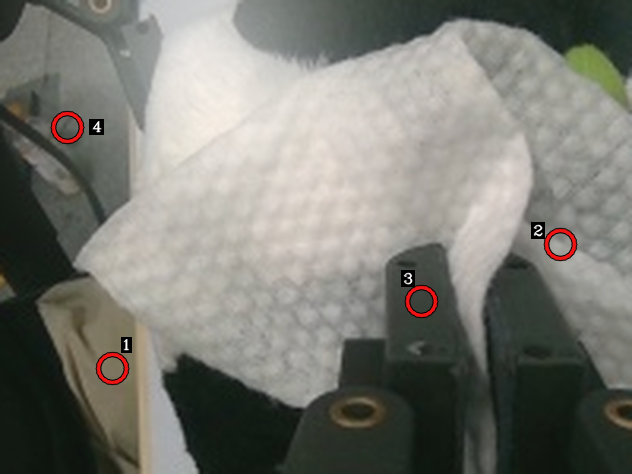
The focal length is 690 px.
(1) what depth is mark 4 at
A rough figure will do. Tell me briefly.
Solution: 56 inches.
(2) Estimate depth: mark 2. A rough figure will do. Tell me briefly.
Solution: About 4 inches from the camera.
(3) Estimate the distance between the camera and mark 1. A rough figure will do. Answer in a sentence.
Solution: Its depth is about 15 inches.
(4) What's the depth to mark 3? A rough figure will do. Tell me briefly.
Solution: About 3 inches.
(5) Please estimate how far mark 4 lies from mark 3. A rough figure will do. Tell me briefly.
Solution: Straight line: 57 inches.
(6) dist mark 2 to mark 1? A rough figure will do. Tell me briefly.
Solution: About 13 inches apart.
